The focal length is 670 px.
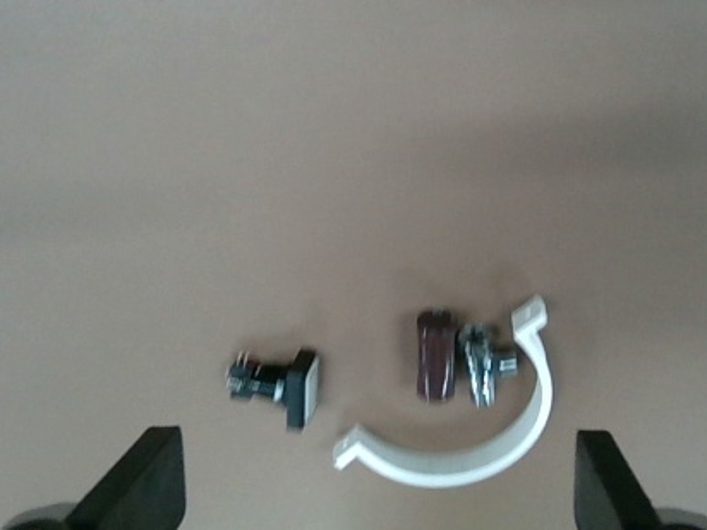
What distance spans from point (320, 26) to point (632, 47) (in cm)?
18.8

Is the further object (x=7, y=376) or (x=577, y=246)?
(x=7, y=376)

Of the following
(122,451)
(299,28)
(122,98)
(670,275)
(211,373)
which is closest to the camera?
(299,28)

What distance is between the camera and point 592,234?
0.436 m

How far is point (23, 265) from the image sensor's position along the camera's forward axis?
477 mm

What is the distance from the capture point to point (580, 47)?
0.380 meters

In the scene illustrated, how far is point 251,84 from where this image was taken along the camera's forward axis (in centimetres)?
40.7

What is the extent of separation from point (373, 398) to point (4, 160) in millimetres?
299

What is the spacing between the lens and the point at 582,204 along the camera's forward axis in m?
0.427

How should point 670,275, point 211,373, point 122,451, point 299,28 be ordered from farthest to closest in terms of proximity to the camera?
point 122,451
point 211,373
point 670,275
point 299,28

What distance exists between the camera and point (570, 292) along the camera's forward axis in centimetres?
45.7

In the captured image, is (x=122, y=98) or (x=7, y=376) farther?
(x=7, y=376)

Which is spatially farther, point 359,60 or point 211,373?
point 211,373

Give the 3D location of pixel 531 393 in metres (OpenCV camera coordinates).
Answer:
(0.135, 0.097, 0.500)

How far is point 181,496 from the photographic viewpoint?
16.4 cm

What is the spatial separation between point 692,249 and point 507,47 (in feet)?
0.633

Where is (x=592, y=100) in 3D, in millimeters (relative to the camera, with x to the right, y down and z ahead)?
(149, -102, 394)

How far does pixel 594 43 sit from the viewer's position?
14.89 inches

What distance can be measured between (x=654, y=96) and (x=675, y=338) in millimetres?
184

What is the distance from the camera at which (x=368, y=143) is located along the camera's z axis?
16.48 inches

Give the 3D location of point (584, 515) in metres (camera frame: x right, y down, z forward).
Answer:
(0.049, 0.053, 0.140)

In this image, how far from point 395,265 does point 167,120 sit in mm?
174

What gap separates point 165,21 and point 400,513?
417 millimetres
